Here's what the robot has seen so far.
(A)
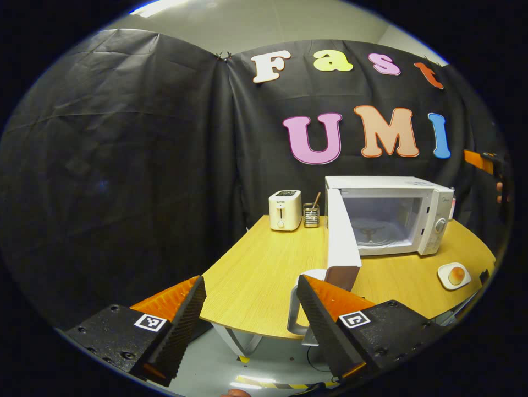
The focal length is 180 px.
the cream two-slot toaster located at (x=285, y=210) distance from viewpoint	69 cm
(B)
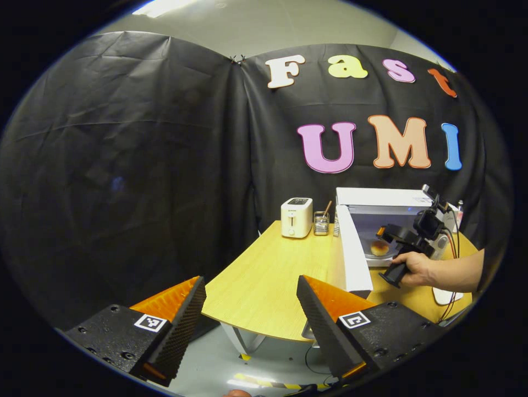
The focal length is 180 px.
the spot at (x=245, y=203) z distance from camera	100 cm
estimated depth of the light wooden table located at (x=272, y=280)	46 cm
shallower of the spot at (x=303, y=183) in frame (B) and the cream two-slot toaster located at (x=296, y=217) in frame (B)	the cream two-slot toaster located at (x=296, y=217) in frame (B)
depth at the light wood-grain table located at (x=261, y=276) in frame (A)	43 cm
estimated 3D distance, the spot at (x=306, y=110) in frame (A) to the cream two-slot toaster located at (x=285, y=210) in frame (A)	61 cm
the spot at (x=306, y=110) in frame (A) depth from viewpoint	81 cm
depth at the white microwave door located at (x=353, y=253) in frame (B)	21 cm
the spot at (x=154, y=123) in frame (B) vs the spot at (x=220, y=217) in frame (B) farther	the spot at (x=220, y=217) in frame (B)
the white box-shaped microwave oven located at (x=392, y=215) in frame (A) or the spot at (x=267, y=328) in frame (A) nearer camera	the spot at (x=267, y=328) in frame (A)
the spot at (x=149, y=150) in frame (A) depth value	45 cm
